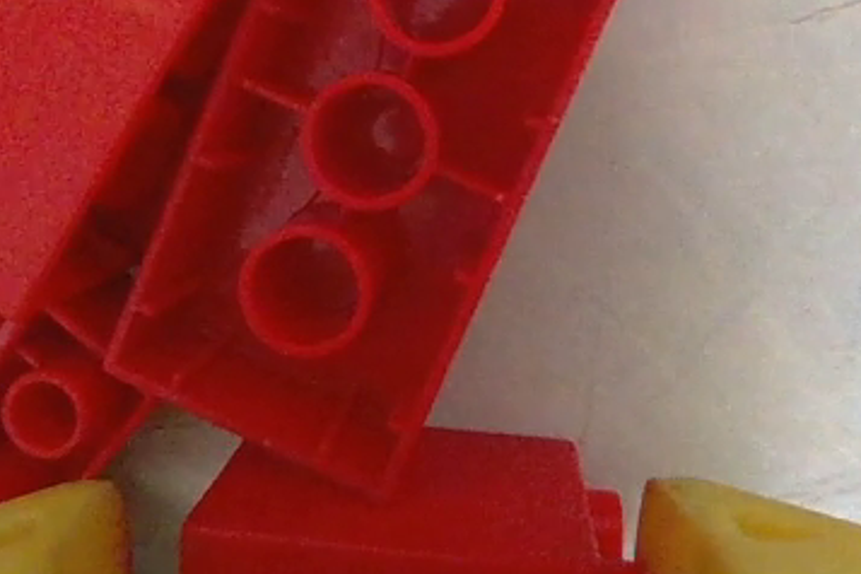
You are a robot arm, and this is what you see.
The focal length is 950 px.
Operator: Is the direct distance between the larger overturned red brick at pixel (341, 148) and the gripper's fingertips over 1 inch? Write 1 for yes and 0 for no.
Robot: 1
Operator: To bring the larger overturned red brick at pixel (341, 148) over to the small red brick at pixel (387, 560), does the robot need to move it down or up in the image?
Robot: down
